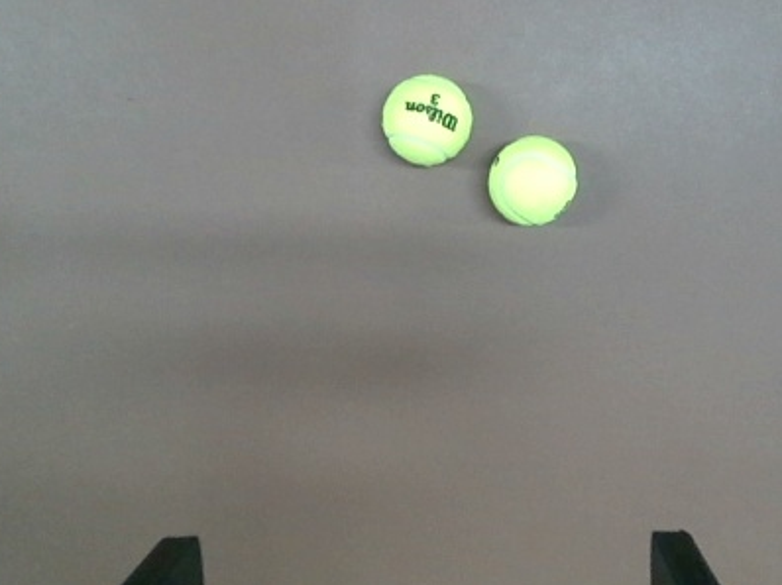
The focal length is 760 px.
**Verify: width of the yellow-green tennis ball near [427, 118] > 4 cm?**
Yes.

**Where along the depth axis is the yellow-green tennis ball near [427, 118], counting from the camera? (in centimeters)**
Around 55.6 cm.

